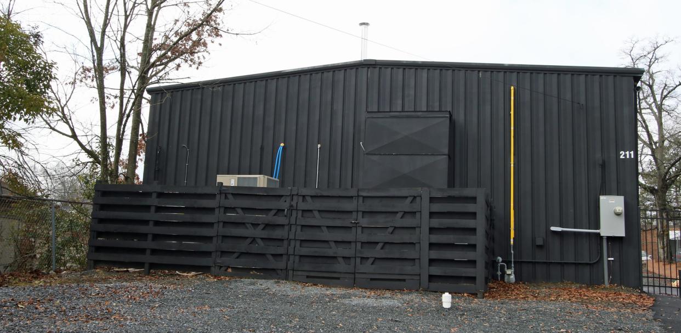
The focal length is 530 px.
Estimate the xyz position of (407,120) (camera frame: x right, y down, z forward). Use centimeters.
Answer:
(144, -98, 1129)

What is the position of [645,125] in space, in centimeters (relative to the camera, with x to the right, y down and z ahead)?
(1511, -204, 2611)

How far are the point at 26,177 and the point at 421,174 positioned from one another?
8.07 m

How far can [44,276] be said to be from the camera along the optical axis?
30.1ft

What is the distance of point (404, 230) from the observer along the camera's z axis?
29.6 ft

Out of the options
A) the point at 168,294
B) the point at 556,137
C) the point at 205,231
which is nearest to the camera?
the point at 168,294

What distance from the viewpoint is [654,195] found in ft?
84.3

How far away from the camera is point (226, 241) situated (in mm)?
9711

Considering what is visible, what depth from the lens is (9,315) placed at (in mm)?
5910

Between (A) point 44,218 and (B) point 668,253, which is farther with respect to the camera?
(B) point 668,253

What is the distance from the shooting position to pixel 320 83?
12.8 meters

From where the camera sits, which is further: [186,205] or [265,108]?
[265,108]

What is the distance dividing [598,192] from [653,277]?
2138mm

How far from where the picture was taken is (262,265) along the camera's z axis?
9.45 meters

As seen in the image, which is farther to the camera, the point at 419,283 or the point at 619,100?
the point at 619,100

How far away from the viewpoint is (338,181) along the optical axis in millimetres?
12234

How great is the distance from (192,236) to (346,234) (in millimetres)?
2941

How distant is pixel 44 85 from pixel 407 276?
8073 millimetres

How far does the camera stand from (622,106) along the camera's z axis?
11.3 m

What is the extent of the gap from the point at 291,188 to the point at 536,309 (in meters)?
4.51

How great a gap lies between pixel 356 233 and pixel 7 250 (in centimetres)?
605

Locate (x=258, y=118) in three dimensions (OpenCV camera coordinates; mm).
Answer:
(-2043, -1202, 13117)

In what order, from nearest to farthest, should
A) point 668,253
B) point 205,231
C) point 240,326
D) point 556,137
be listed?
point 240,326
point 205,231
point 556,137
point 668,253
